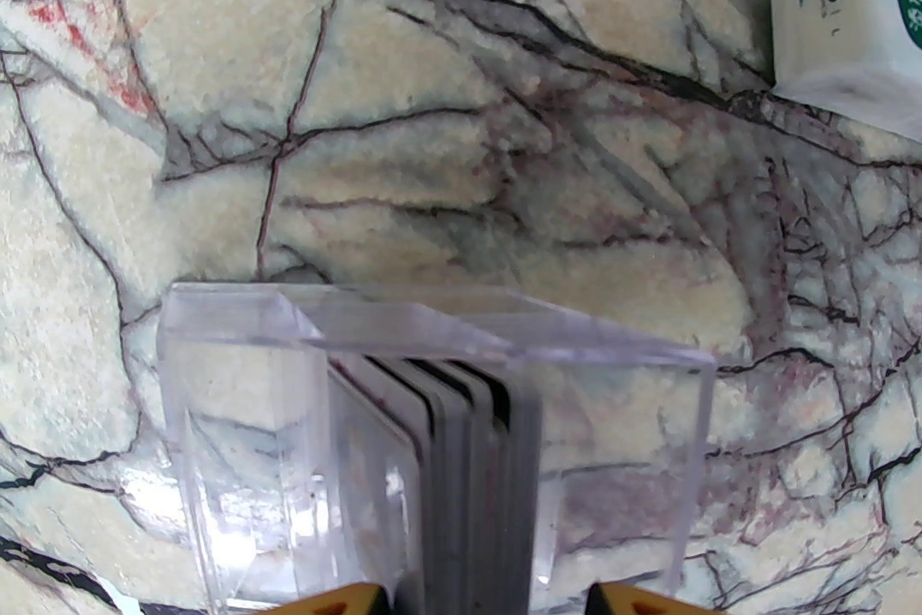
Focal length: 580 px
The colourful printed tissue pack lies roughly 15 centimeters from the fingertips.
